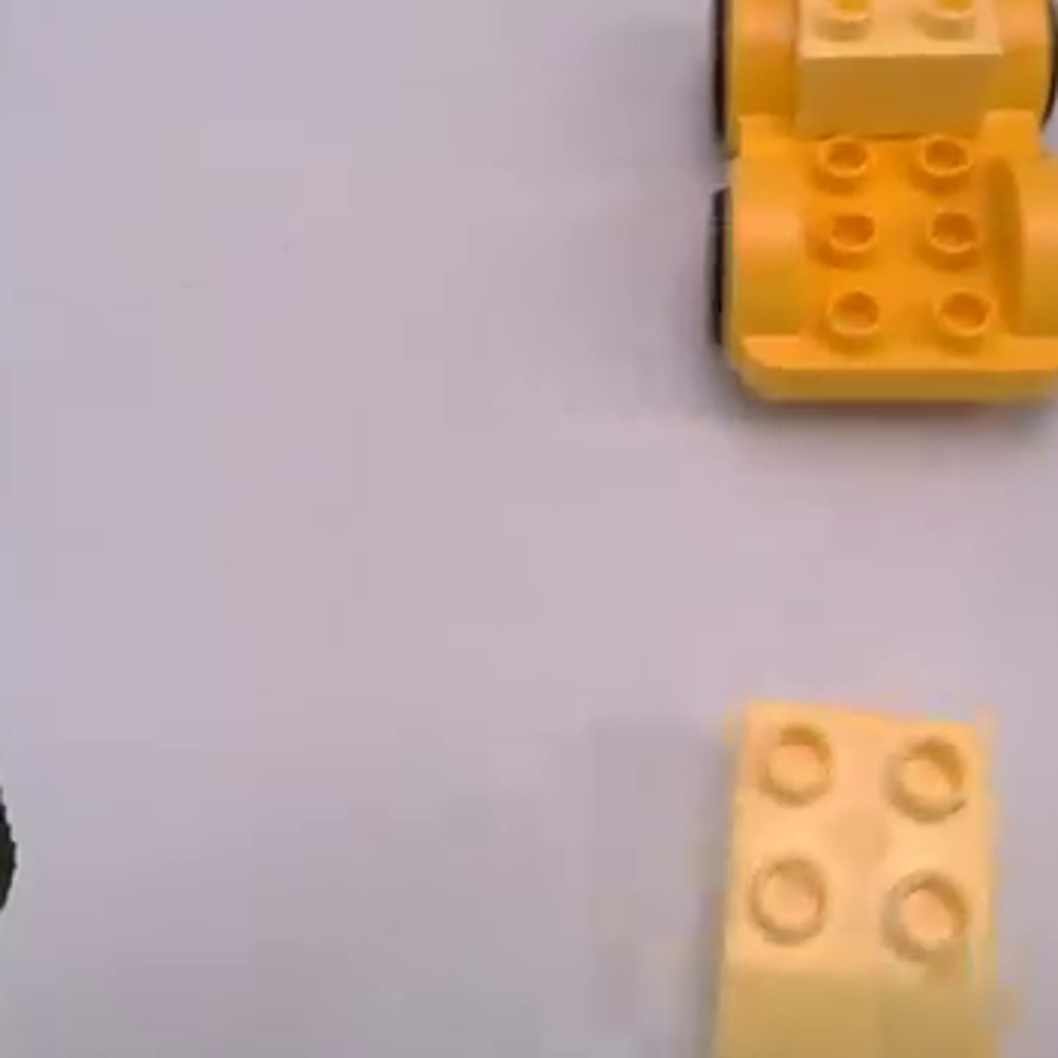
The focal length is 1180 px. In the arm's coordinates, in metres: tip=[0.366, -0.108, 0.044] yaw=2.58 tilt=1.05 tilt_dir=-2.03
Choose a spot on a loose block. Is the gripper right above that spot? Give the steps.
Loose block: at (858, 885)
Going straight down, the gripper lands at: (671, 939)
Error right in the image: about 0.024 m
Error up in the image: about 0.002 m
Image right, in the arm's axes = (cos(yaw), sin(yaw)) = (cos(2.58), sin(2.58)) = (-0.846, 0.533)
Image up, in the arm's axes = (-sin(yaw), cos(yaw)) = (-0.533, -0.846)
Move = error right * image right + error up * image up = 0.024 * (-0.846, 0.533) + 0.002 * (-0.533, -0.846) = (-0.021, 0.011) m
Target = tip + move = (0.366, -0.108) + (-0.021, 0.011) = (0.345, -0.097) m
Distance to move = sqrt((-0.021)^2 + 0.011^2) = 0.024 m
Lined up (within 0.02 m)? 0.024 >= 0.02, so no
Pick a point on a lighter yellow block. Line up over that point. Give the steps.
Lighter yellow block: at (894, 34)
Going straight down, the gripper lands at: (671, 939)
Error right in the image: about 0.046 m
Error up in the image: about 0.127 m
Image right, in the arm's axes = (cos(yaw), sin(yaw)) = (cos(2.58), sin(2.58)) = (-0.846, 0.533)
Image up, in the arm's axes = (-sin(yaw), cos(yaw)) = (-0.533, -0.846)
Move = error right * image right + error up * image up = 0.046 * (-0.846, 0.533) + 0.127 * (-0.533, -0.846) = (-0.107, -0.083) m
Target = tip + move = (0.366, -0.108) + (-0.107, -0.083) = (0.259, -0.191) m
Distance to move = sqrt((-0.107)^2 + (-0.083)^2) = 0.135 m
Lined up to begin with (within 0.02 m)? 0.135 >= 0.02, so no
